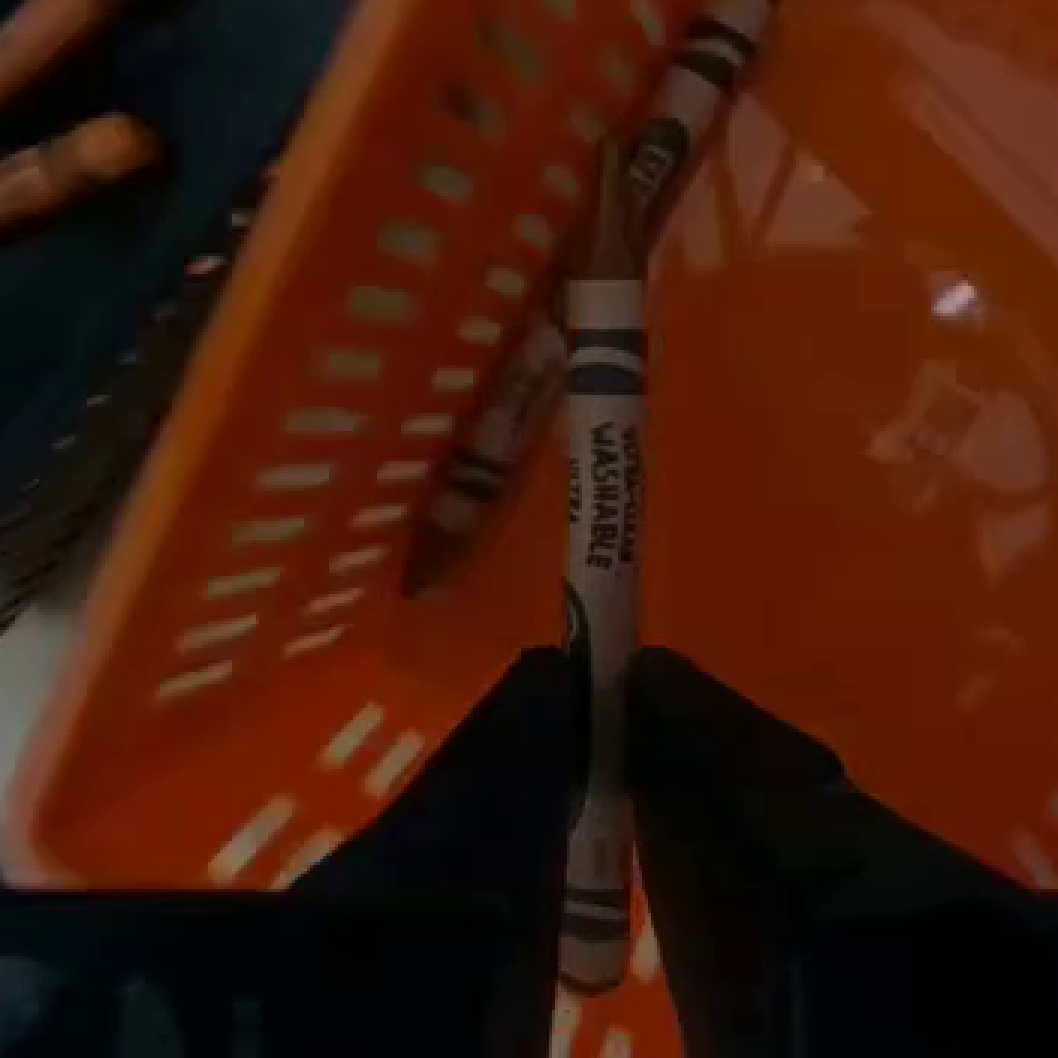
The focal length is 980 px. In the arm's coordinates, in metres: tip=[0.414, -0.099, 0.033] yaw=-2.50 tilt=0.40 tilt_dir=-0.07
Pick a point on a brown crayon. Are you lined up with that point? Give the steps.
Brown crayon: at (103, 152)
Where the gripper would land: (665, 641)
Error right in the image ≈ -0.079 m
Error up in the image ≈ 0.070 m
Image right, in the arm's axes = (cos(yaw), sin(yaw)) = (cos(-2.50), sin(-2.50)) = (-0.801, -0.598)
Image up, in the arm's axes = (-sin(yaw), cos(yaw)) = (0.598, -0.801)
Move = error right × image right + error up × image up = -0.079 × (-0.801, -0.598) + 0.070 × (0.598, -0.801) = (0.105, -0.009) m
New position = tip + move = (0.414, -0.099) + (0.105, -0.009) = (0.519, -0.108) m
Distance to move = √(0.105² + (-0.009)²) = 0.105 m
Lined up (within 0.02 m)? 0.105 ≥ 0.02, so no
